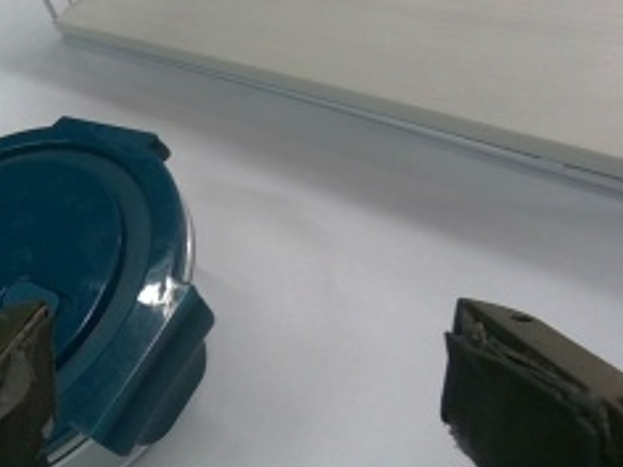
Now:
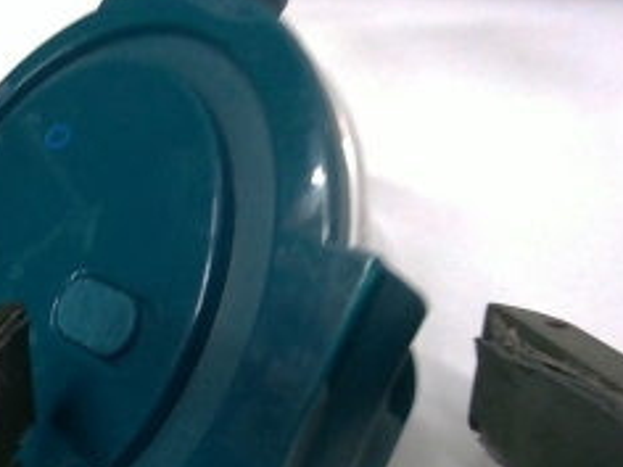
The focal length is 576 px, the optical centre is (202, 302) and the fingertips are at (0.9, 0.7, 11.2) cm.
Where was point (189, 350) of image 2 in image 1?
[91, 321]
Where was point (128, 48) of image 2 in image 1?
[60, 155]
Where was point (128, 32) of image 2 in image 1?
[63, 146]
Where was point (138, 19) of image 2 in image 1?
[74, 141]
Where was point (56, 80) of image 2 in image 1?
[1, 165]
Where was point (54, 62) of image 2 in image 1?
[4, 152]
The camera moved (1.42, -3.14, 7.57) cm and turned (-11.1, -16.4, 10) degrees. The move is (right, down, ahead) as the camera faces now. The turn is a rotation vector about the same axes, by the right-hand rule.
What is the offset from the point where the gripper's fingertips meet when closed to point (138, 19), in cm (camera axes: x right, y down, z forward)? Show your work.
Same point in image 1: (74, 141)
Lens distortion: small
Corrected for the turn = (74, 141) rotated by (11.1, 16.4, -10) degrees = (200, 31)
Disparity in x = 200 - 138 = 62 px
Pixels from centre = 200 - 202 = -2 px
Depth = (focal length * move right - pixels from centre * move ahead) / disparity = (576 * 1.42 - (-2) * 7.57) / 62 = (817.92 - (-15.14)) / 62 = 833.06 / 62 = 13.4 cm
Right of the camera = (x - centre x) * depth / focal length = (138 - 202) * 13.4 / 576 = -1.5 cm
Down from the camera = (y - centre y) * depth / focal length = (19 - 302) * 13.4 / 576 = -6.6 cm
Offset = (right, down, depth) - fingertips = (-1.5, -6.6, 13.4) - (0.9, 0.7, 11.2) = (-2.4, -7.3, 2.2) cm
Between the fingers? no
